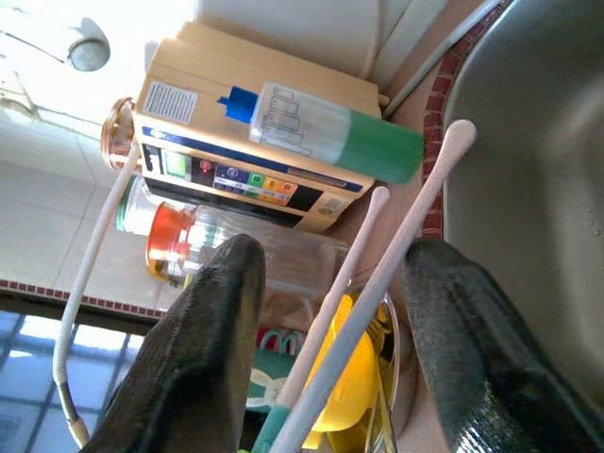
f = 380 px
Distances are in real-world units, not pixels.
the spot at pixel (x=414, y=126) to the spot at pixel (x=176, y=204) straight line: 35.2cm
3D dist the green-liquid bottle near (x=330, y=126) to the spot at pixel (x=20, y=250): 92.1cm
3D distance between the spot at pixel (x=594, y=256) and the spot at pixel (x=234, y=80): 39.0cm
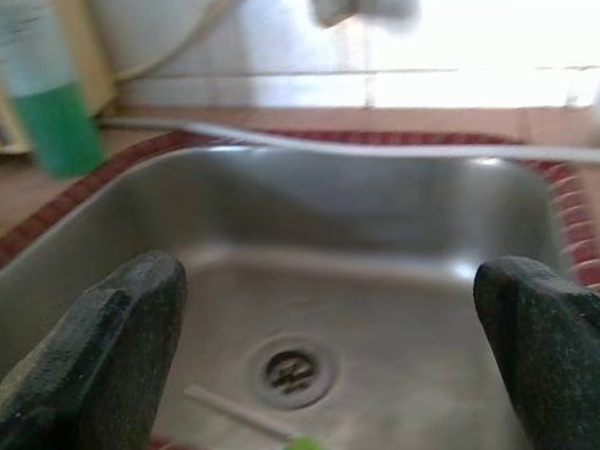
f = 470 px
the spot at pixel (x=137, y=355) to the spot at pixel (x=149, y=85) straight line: 54.2cm
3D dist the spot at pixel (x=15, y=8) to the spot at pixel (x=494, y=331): 41.8cm
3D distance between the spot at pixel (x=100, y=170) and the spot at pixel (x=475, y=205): 35.1cm
